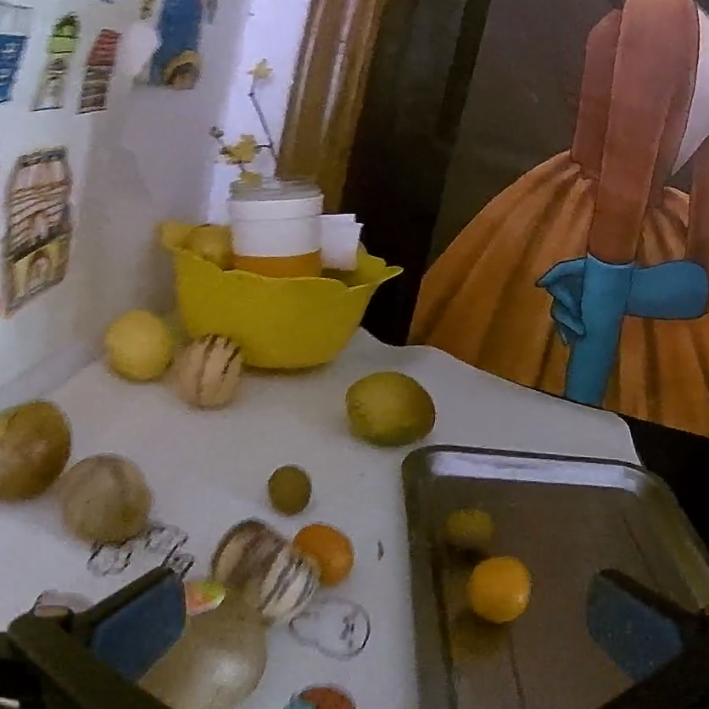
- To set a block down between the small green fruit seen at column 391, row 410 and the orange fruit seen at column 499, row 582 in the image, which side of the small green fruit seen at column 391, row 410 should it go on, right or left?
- Right.
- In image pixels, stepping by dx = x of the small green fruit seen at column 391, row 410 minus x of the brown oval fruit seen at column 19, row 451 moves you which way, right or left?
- Right.
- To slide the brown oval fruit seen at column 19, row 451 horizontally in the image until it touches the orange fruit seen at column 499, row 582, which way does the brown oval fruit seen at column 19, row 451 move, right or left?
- Right.
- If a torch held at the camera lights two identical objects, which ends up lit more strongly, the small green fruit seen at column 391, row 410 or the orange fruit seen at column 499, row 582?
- The orange fruit.
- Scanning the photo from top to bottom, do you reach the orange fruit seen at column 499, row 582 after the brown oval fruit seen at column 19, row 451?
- Yes.
